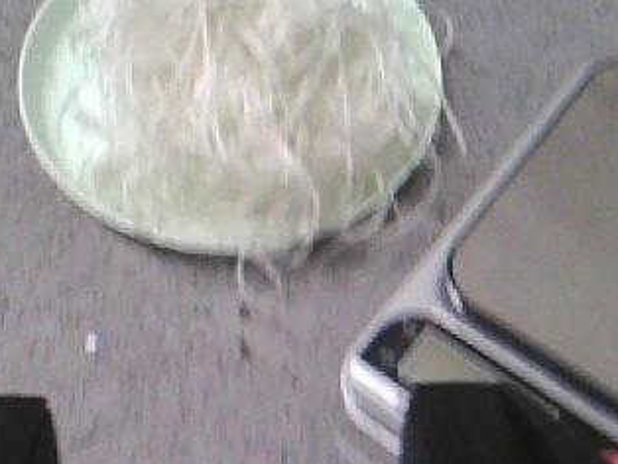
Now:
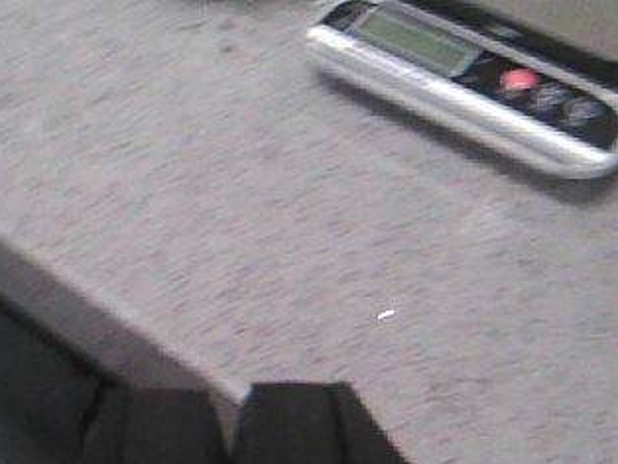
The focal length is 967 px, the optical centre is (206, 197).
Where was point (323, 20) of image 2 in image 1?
[365, 352]
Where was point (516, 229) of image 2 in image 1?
out of view
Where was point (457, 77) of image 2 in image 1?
out of view
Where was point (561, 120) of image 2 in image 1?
out of view
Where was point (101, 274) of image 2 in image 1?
out of view
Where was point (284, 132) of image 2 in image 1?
out of view
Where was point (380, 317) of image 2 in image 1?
out of view
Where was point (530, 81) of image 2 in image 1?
out of view
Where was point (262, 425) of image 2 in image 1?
on the gripper
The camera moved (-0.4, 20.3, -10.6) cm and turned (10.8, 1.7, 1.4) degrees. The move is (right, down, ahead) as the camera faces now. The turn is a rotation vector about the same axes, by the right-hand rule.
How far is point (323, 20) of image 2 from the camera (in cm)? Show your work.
Same point in image 1: (365, 352)
Lens distortion: small
Without the rotation = (365, 352) rotated by (-10.8, -1.7, -1.4) degrees = (349, 542)
Parallax in y = 542 − 20 = 522 px
Pixels from centre = 542 − 197 = 345 px
Depth = (focal length × move down − pixels from centre × move ahead) ÷ parallax = (967 × 20.3 − 345 × (-10.6)) ÷ 522 = (19630.1 − (-3657)) ÷ 522 = 23287.1 ÷ 522 = 44.6 cm
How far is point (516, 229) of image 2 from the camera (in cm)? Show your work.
Same point in image 1: out of view, so can't triangulate
Depth ≈ 39.3 cm
